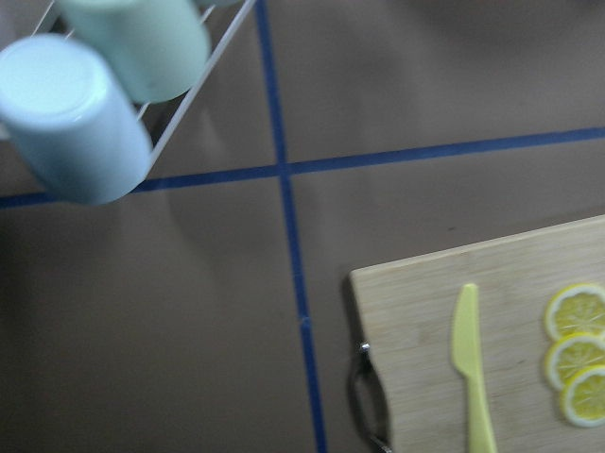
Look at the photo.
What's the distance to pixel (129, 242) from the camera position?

38.1 centimeters

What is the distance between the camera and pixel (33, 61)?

21.4 centimeters

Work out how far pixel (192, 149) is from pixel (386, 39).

18.5 centimeters

